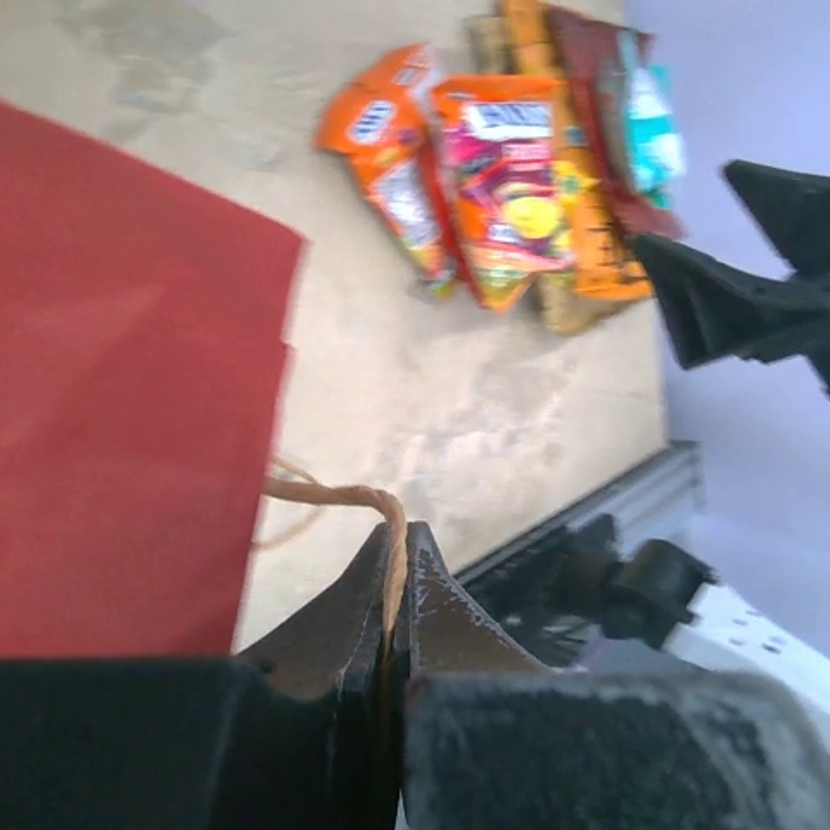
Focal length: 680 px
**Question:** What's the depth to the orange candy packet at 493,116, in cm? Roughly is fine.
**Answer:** 47 cm

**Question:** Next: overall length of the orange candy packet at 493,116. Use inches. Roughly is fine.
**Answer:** 6 in

